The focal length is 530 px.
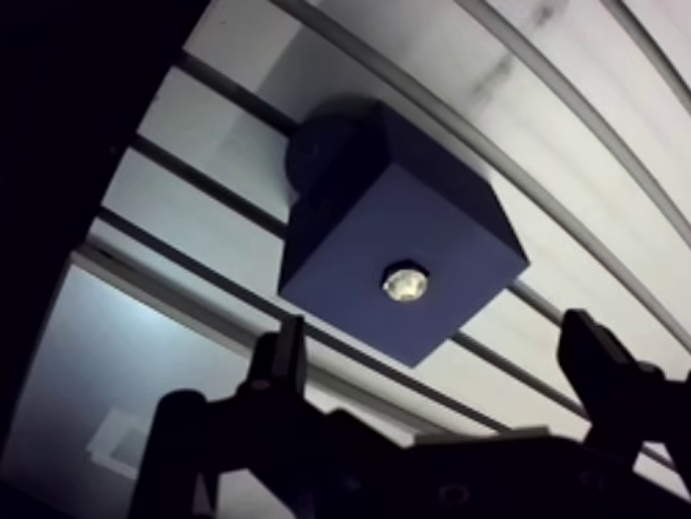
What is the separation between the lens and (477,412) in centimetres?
38.2

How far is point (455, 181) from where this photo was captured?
218 millimetres

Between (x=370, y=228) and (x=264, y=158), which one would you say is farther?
(x=264, y=158)

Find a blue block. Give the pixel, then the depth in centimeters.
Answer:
[367,221], 19.5 centimeters

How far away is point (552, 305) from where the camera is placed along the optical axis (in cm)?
32.1

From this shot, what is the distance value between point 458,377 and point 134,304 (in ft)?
0.71

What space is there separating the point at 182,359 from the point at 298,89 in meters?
0.18

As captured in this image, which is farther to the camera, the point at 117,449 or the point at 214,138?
the point at 117,449

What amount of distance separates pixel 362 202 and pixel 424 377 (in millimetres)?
192

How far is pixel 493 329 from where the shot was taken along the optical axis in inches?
12.75

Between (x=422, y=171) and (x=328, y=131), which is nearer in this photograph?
(x=422, y=171)

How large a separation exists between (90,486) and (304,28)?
1.409 ft

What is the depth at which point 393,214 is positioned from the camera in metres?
0.19

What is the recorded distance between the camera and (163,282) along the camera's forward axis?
0.30 m

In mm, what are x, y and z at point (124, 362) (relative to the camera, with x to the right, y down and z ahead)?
(-144, 67, 321)

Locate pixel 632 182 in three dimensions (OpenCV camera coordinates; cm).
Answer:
(16.0, -4.3, 26.3)

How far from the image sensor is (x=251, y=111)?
9.65 inches

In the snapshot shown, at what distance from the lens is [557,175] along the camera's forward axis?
26.1 centimetres
